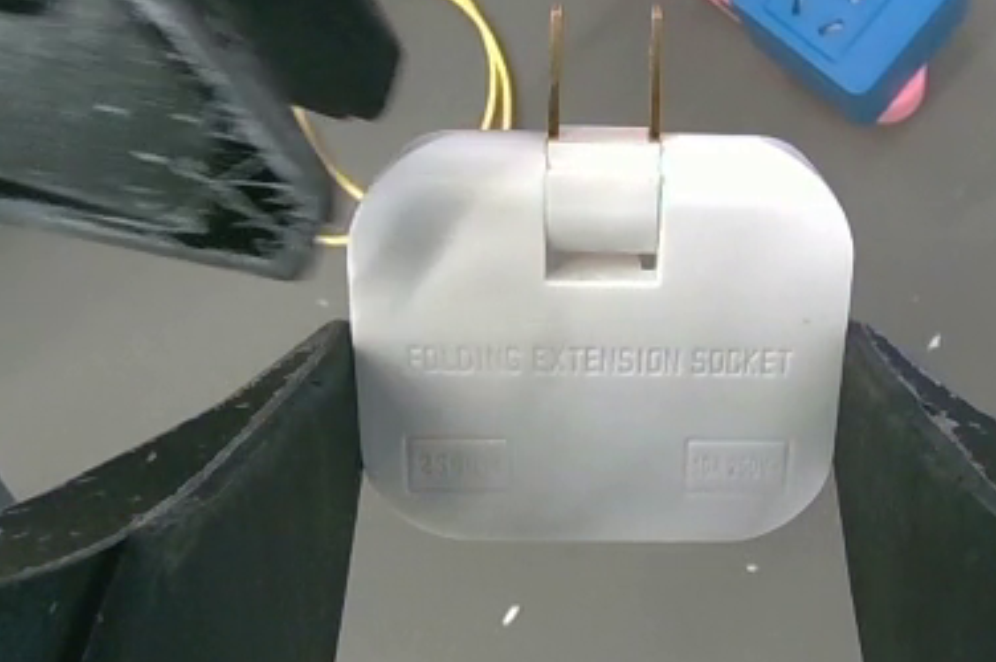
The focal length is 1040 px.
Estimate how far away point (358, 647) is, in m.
0.383
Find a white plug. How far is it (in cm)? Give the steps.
Pixel: (599, 316)
Edges: (350, 277), (848, 285)
Size in the image = sqrt((848 - 350)**2 + (285 - 277)**2) = 498 px
Real size ~ 6.3 cm
Distance from the camera = focal length * real size / size in the image = 1040 * 6.3 / 498 = 13.2 cm
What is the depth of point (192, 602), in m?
0.081
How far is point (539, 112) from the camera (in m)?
0.430
